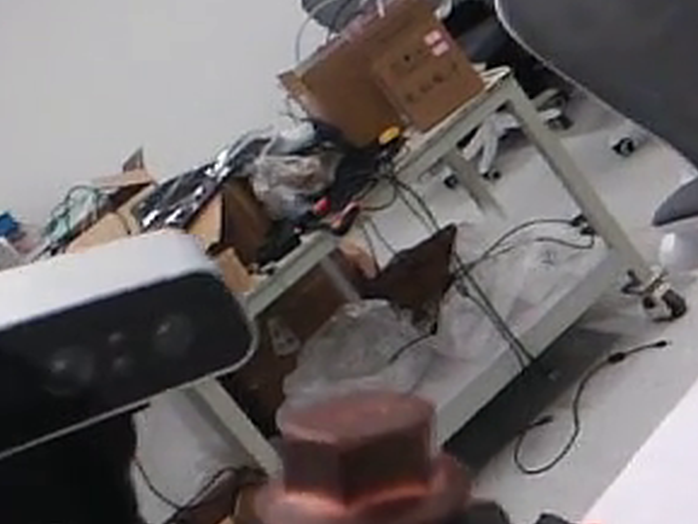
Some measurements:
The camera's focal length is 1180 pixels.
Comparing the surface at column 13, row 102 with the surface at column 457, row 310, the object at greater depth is the surface at column 13, row 102.
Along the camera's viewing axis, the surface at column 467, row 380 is 2.40 m out.
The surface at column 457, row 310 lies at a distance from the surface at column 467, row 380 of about 0.18 m.
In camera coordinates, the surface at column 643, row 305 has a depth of 2.45 m.
